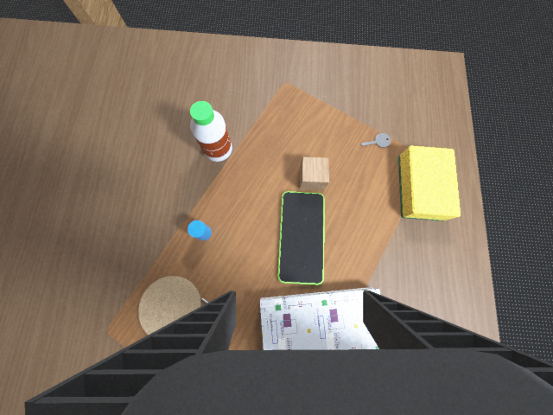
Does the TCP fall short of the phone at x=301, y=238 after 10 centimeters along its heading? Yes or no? yes
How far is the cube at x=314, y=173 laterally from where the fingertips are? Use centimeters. right 4.8
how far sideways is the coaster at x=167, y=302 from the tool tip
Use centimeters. left 17.7
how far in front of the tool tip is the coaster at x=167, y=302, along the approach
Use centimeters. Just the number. 26.5
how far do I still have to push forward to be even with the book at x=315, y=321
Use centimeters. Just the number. 23.5
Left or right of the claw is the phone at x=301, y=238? right
